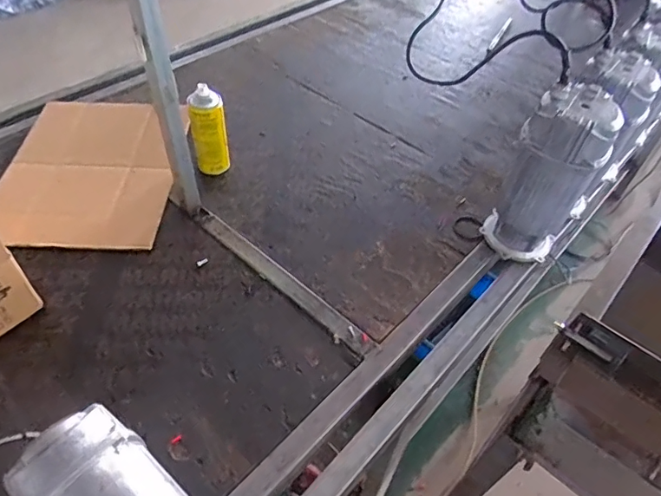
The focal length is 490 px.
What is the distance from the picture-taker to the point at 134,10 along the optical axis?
67.1cm

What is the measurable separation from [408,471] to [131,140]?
117.6cm

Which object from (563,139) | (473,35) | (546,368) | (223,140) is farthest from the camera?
(473,35)

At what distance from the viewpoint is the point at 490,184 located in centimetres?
107.7

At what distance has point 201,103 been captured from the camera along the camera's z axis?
3.106ft

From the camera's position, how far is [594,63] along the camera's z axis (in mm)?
833

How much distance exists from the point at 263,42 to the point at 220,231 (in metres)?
0.821

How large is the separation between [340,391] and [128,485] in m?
0.314

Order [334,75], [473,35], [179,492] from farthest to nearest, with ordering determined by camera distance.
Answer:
[473,35] → [334,75] → [179,492]

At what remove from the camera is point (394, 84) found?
52.89 inches

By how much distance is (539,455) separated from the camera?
0.873m

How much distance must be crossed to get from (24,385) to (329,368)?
18.22 inches

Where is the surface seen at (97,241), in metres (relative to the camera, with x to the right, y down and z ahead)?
(-0.430, -0.012, 0.907)

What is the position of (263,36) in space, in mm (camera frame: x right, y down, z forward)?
(-207, -651, 1514)

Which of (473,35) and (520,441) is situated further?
(473,35)

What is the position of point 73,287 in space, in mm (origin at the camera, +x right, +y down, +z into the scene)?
(-437, 67, 834)

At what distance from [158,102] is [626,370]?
0.835 meters

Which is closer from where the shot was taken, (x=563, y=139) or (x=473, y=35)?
(x=563, y=139)

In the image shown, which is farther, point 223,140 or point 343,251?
point 223,140

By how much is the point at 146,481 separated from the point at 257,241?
480 mm

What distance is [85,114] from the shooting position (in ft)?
3.705

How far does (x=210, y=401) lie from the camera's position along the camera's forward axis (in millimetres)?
707

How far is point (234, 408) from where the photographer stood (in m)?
0.699
